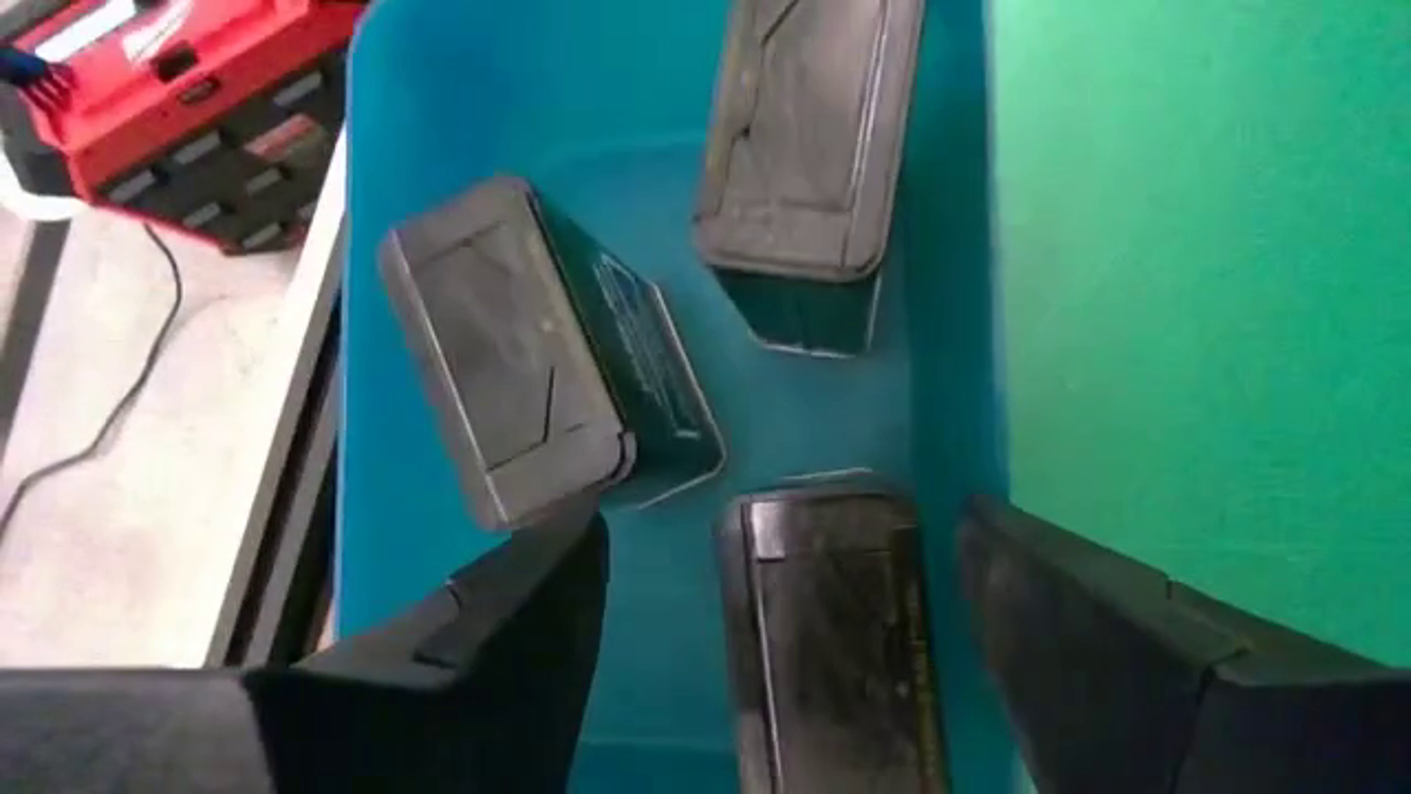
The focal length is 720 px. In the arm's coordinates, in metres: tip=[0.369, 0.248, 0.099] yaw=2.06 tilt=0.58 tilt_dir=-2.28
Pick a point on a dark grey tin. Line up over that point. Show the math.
Dark grey tin: pixel (827, 629)
Where the gripper would land: (778, 528)
Error right in the image ~ 0.008 m
Error up in the image ~ -0.015 m
Image right, in the arm's axes = (cos(yaw), sin(yaw)) = (cos(2.06), sin(2.06)) = (-0.470, 0.883)
Image up, in the arm's axes = (-sin(yaw), cos(yaw)) = (-0.883, -0.470)
Move = error right * image right + error up * image up = 0.008 * (-0.470, 0.883) + (-0.015) * (-0.883, -0.470) = (0.009, 0.014) m
New position = tip + move = (0.369, 0.248) + (0.009, 0.014) = (0.378, 0.262) m
Distance to move = sqrt(0.009**2 + 0.014**2) = 0.017 m
Lined up already (within 0.02 m)? 0.017 < 0.02, so yes
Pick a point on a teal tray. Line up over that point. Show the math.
Teal tray: pixel (380, 420)
Where the gripper would land: (778, 528)
Error right in the image ~ -0.084 m
Error up in the image ~ 0.022 m
Image right, in the arm's axes = (cos(yaw), sin(yaw)) = (cos(2.06), sin(2.06)) = (-0.470, 0.883)
Image up, in the arm's axes = (-sin(yaw), cos(yaw)) = (-0.883, -0.470)
Move = error right * image right + error up * image up = -0.084 * (-0.470, 0.883) + 0.022 * (-0.883, -0.470) = (0.020, -0.085) m
New position = tip + move = (0.369, 0.248) + (0.020, -0.085) = (0.389, 0.163) m
Distance to move = sqrt(0.020**2 + (-0.085)**2) = 0.087 m
Lined up already (within 0.02 m)? 0.087 >= 0.02, so no
